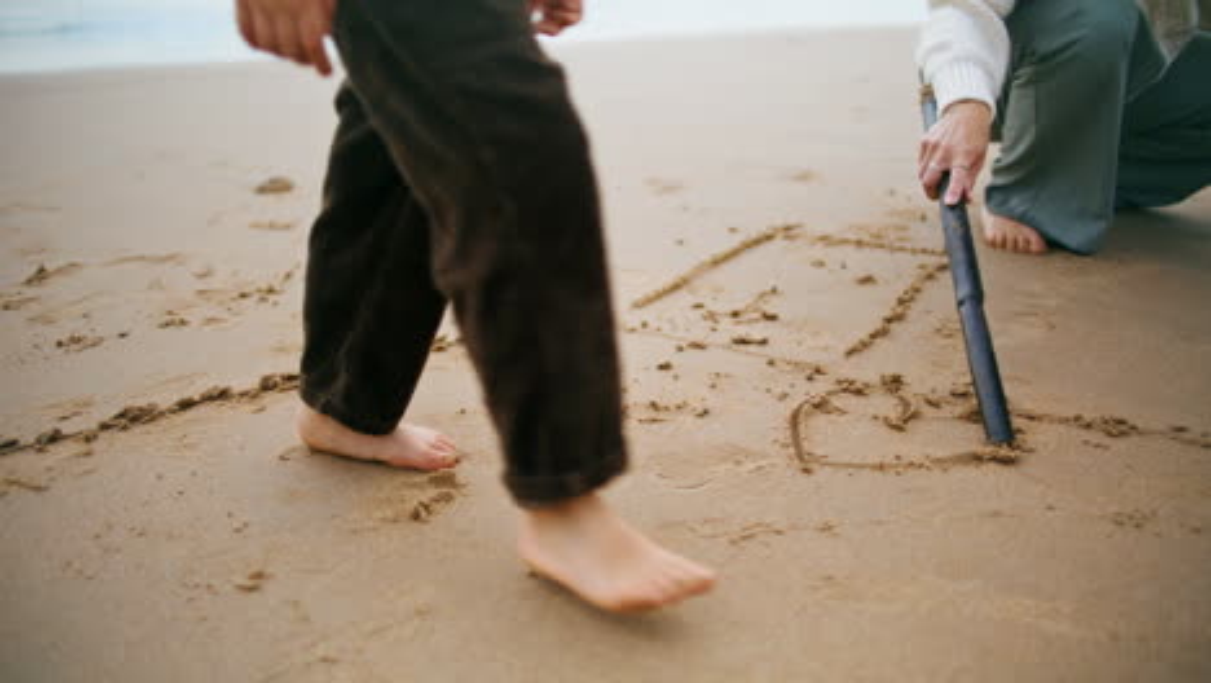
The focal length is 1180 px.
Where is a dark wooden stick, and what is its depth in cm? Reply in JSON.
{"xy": [971, 303], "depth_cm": 154.4}
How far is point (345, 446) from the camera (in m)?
1.475
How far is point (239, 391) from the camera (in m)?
1.684
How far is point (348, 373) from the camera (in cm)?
140.1
